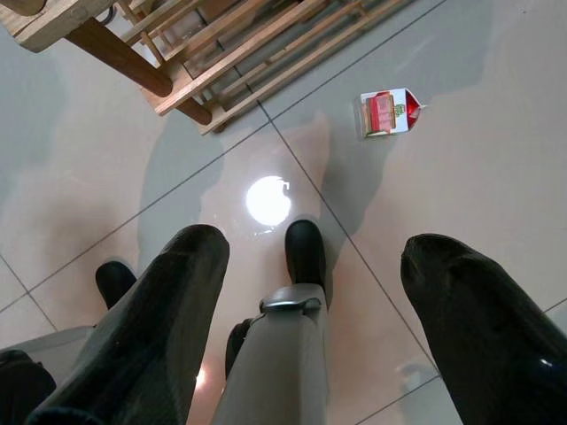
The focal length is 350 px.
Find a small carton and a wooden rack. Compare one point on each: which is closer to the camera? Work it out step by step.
Small carton: at (388, 111), depth: about 56.9 cm
Wooden rack: at (260, 43), depth: about 39.0 cm
Comparison: 39.0 < 56.9
Closer to the camera: wooden rack
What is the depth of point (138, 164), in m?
0.675
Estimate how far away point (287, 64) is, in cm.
62.5
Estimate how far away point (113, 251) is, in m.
0.698
